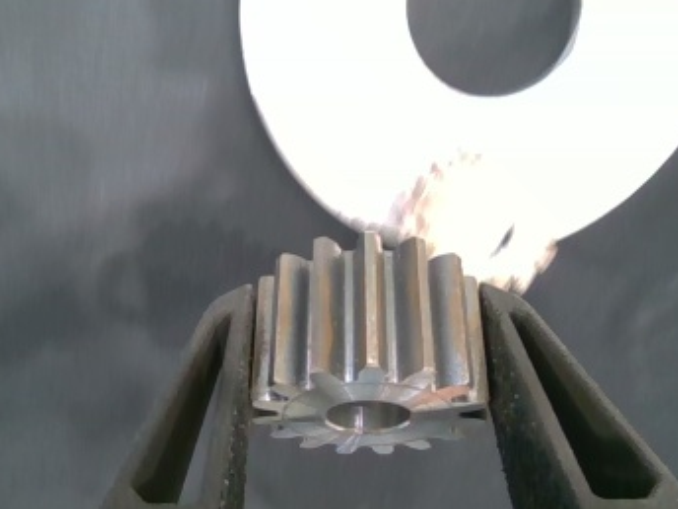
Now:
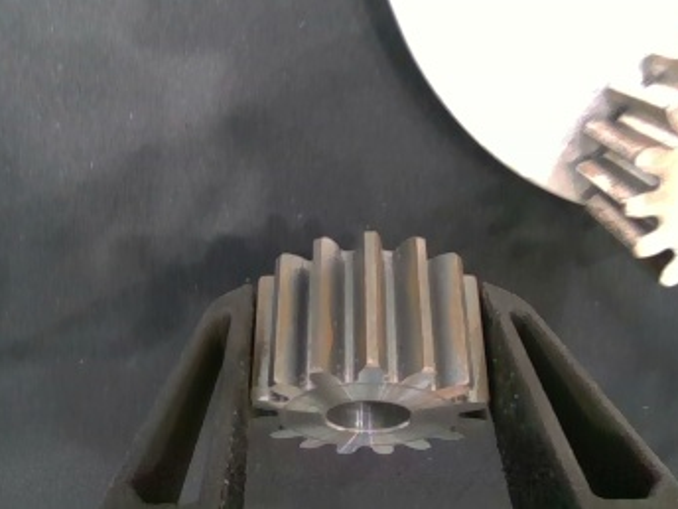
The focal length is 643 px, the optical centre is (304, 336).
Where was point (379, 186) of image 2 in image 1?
[272, 228]
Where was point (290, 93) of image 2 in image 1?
[208, 168]
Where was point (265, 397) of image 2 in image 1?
on the gripper
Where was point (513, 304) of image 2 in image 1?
on the gripper
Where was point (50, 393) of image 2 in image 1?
[44, 381]
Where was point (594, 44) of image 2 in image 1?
[398, 137]
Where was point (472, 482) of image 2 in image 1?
hidden
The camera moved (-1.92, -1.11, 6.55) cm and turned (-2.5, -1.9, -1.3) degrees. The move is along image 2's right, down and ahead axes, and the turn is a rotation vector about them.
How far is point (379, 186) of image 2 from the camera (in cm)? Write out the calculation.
In image 1: (272, 228)
Lens distortion: small
Corrected for the turn = (272, 228) rotated by (2.5, 1.9, 1.3) degrees = (296, 199)
Shift in x = 296 - 379 = -83 px
Pixels from centre = 296 - 304 = -8 px
Depth = (focal length × move right - pixels from centre × move ahead) / shift = (643 × (-1.92) - (-8) × 6.55) / (-83) = (-1234.56 - (-52.4)) / (-83) = -1182.16 / (-83) = 14.2 cm
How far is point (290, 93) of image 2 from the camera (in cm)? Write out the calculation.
In image 1: (208, 168)
Lens distortion: small
Corrected for the turn = (208, 168) rotated by (2.5, 1.9, 1.3) degrees = (233, 137)
Shift in x = 233 - 290 = -57 px
Pixels from centre = 233 - 304 = -71 px
Depth = (focal length × move right - pixels from centre × move ahead) / shift = (643 × (-1.92) - (-71) × 6.55) / (-57) = (-1234.56 - (-465.05)) / (-57) = -769.51 / (-57) = 13.5 cm
